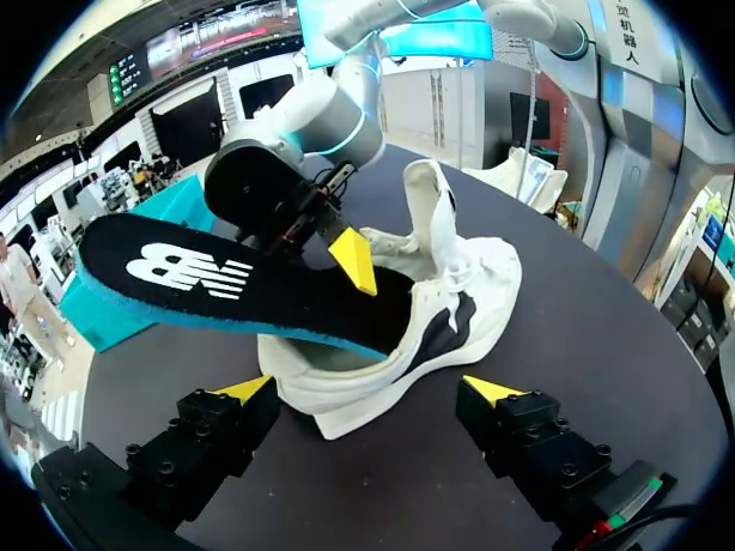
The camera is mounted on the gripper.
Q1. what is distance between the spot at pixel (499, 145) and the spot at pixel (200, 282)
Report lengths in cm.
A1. 210.5 cm.

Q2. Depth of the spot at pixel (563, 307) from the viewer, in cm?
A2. 25.1 cm.

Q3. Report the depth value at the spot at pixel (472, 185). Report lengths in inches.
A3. 20.8 in.

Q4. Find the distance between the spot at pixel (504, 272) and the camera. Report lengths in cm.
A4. 21.9 cm.

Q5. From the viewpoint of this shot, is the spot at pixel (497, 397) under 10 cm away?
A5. Yep.

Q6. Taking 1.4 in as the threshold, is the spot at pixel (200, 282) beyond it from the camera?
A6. Yep.

